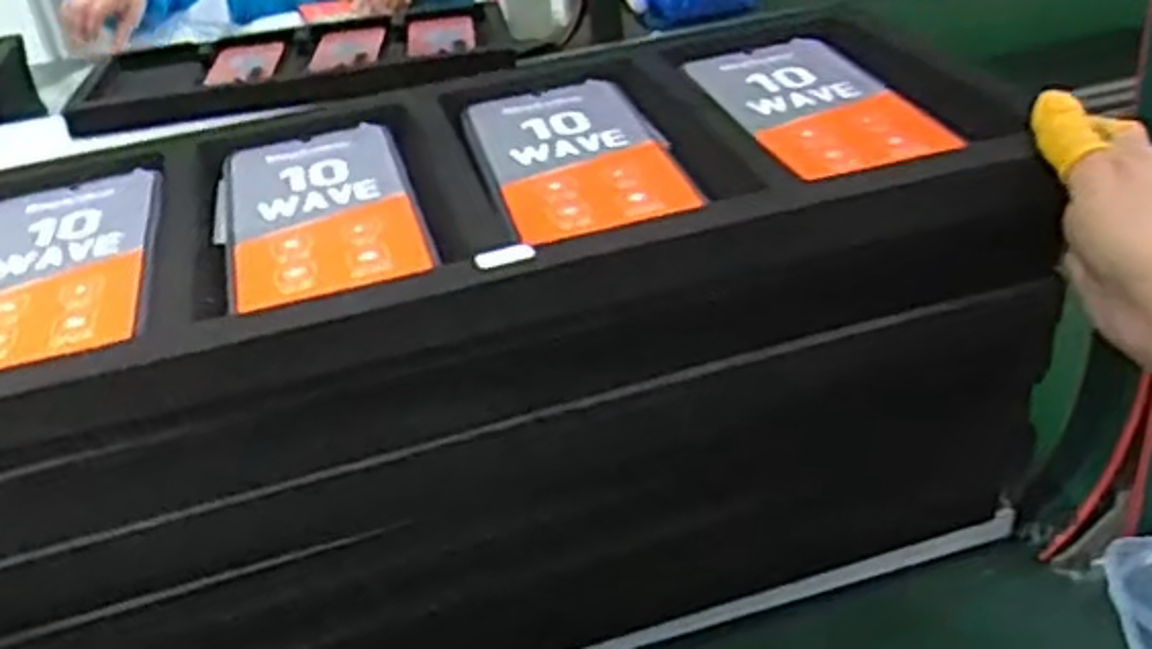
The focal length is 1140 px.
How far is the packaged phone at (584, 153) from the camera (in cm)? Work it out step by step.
Edge pixels: (465, 111), (705, 202)
Physical span parallel to the image plane ≈ 11.4 cm
Apparent span = √((705 - 465)² + (202 - 111)²) = 257 px
Depth = focal length · physical span / apparent span = 1140 · 11.4 / 257 = 50.6 cm
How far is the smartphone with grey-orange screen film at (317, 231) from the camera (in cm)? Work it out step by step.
Edge pixels: (228, 283), (430, 239)
Physical span parallel to the image plane ≈ 8.8 cm
Apparent span = √((430 - 228)² + (283 - 239)²) = 207 px
Depth = focal length · physical span / apparent span = 1140 · 8.8 / 207 = 48.5 cm
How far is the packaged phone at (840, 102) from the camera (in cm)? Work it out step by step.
Edge pixels: (683, 67), (964, 145)
Physical span parallel to the image plane ≈ 13.3 cm
Apparent span = √((964 - 683)² + (145 - 67)²) = 292 px
Depth = focal length · physical span / apparent span = 1140 · 13.3 / 292 = 51.9 cm
